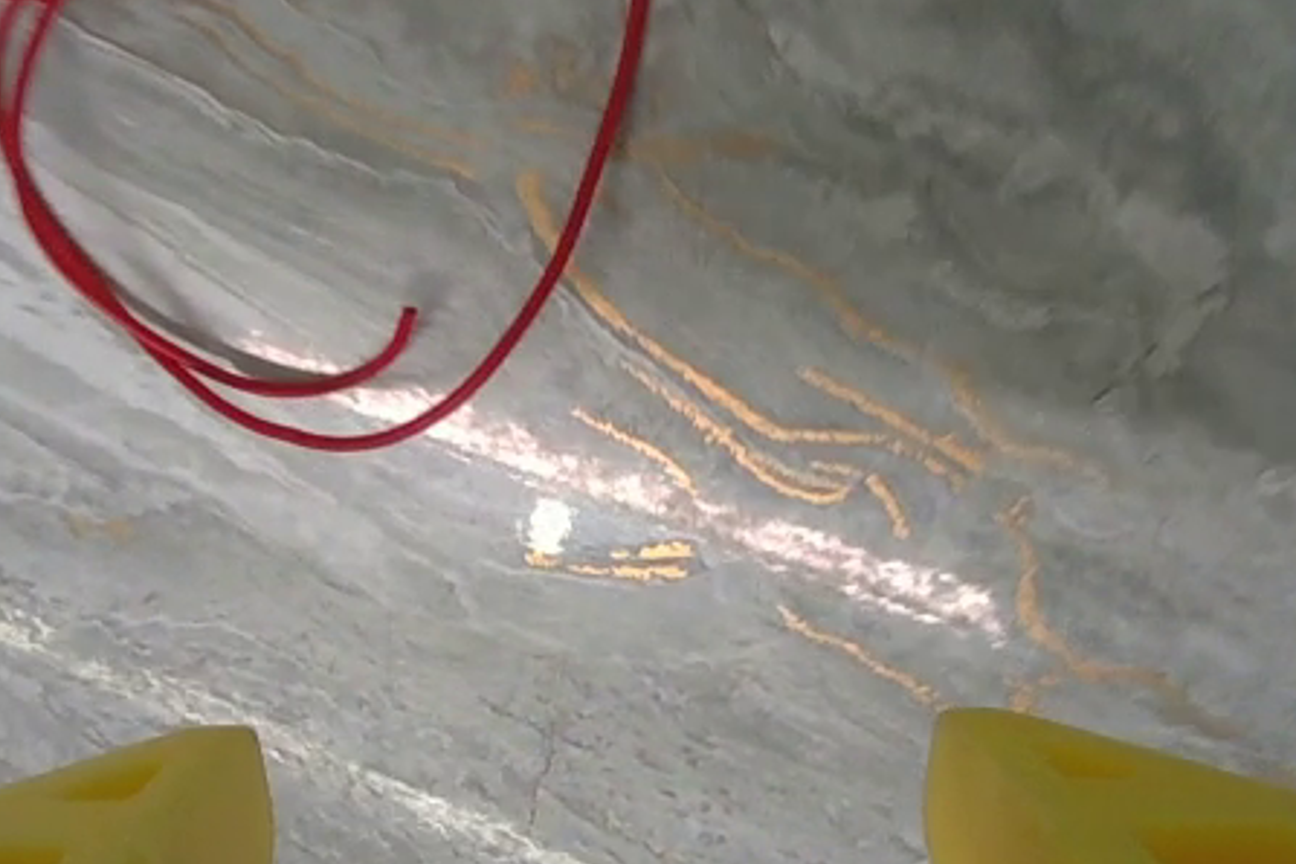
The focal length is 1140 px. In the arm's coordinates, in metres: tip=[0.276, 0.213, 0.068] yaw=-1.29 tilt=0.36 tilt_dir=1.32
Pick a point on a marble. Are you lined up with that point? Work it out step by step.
Marble: at (1022, 340)
Spot straight below the gripper: (718, 530)
Error right in the picture ≈ 0.034 m
Error up in the picture ≈ 0.027 m
Picture right, in the arm's axes = (cos(yaw), sin(yaw)) = (cos(-1.29), sin(-1.29)) = (0.277, -0.961)
Picture up, in the arm's axes = (-sin(yaw), cos(yaw)) = (0.961, 0.277)
Move = error right · picture right + error up · picture up = 0.034 · (0.277, -0.961) + 0.027 · (0.961, 0.277) = (0.035, -0.025) m
Goal = tip + move = (0.276, 0.213) + (0.035, -0.025) = (0.311, 0.188) m
Length of the move = √(0.035² + (-0.025)²) = 0.043 m
Lined up (within 0.02 m)? 0.043 ≥ 0.02, so no
